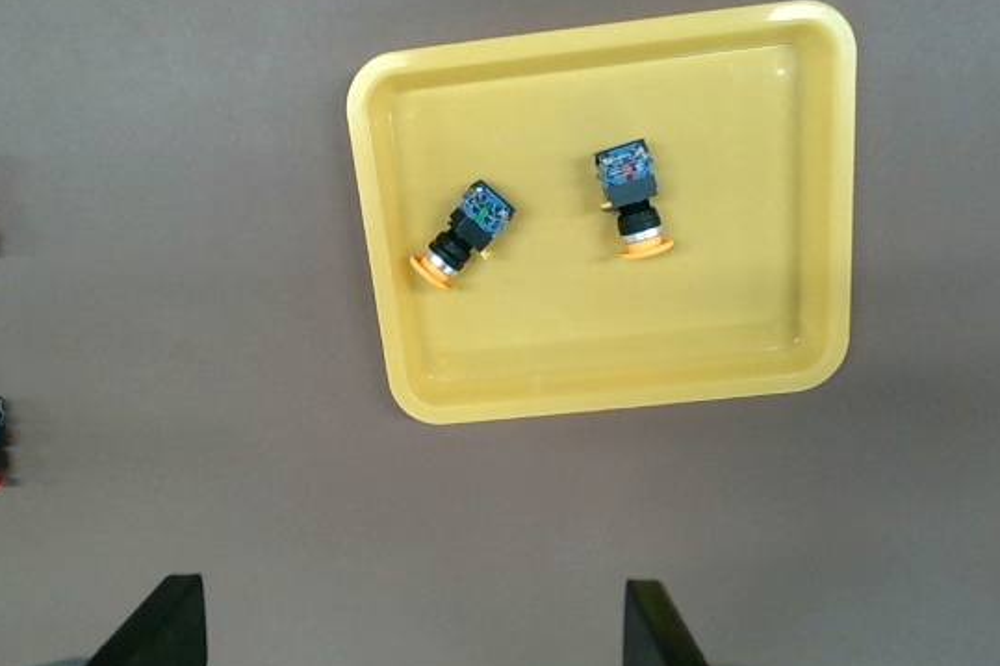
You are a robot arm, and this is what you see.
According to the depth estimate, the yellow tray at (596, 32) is 46 cm from the camera.
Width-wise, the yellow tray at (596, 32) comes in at 33 cm.
